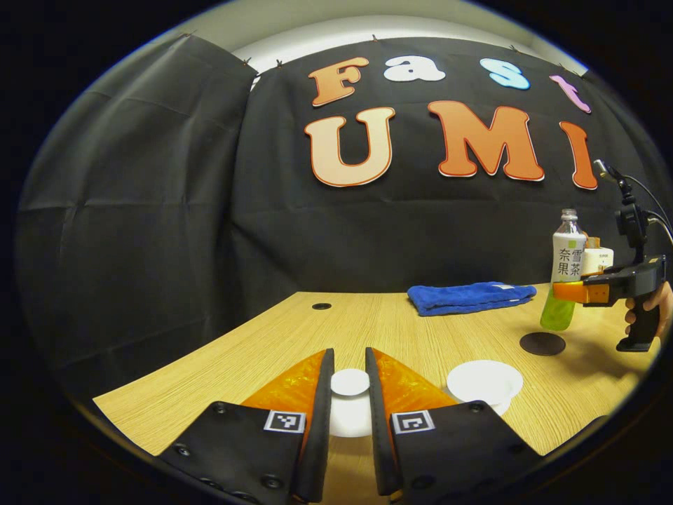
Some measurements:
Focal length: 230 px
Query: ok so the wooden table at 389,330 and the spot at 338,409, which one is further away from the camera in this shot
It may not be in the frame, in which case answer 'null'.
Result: wooden table at 389,330
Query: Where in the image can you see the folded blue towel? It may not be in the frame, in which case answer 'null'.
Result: 466,297
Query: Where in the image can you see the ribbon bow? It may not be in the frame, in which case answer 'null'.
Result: null
